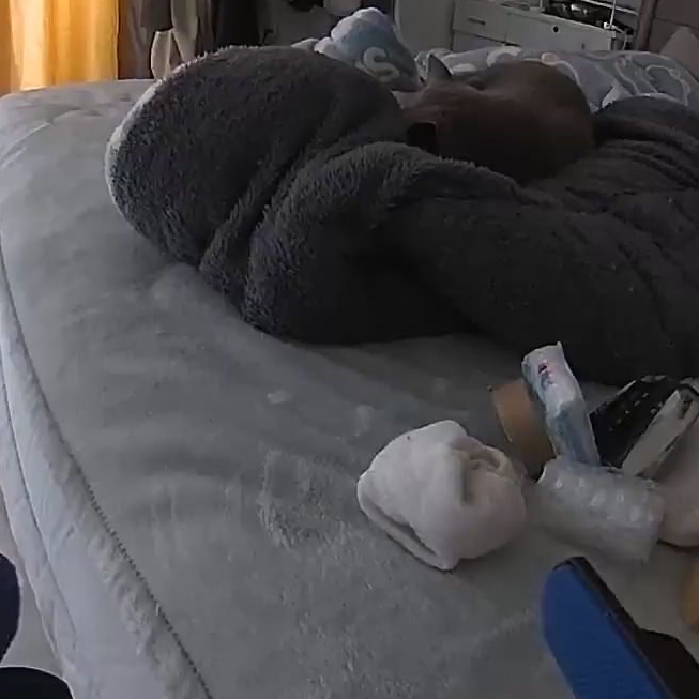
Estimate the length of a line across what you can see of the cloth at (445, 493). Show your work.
Actual size ≈ 6.4 cm
Endpoints: (385, 447), (507, 542)
Apparent size = sqrt((507 - 385)^2 + (542 - 447)^2) = 155 px
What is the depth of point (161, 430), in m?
0.333
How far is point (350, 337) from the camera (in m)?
0.425
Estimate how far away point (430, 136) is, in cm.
49.0
